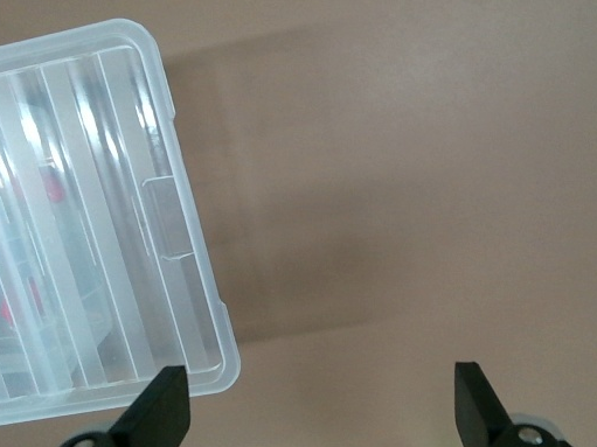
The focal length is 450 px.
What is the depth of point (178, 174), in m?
0.456
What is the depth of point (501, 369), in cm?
65.8
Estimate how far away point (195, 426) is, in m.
0.705
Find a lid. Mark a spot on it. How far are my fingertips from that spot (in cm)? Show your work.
Where the fingertips would meet: at (322, 371), depth ~ 16.4 cm
Lid: at (105, 228), depth ~ 54.8 cm
Ahead = object depth - fingertip depth = 54.8 - 16.4 = 38.4 cm
Right of the fingertips ~ -29.0 cm
Down from the fingertips ~ -3.4 cm
Straight-line distance = sqrt(ahead**2 + right**2 + down**2) = sqrt(38.4**2 + (-29.0)**2 + (-3.4)**2) = 48.2 cm
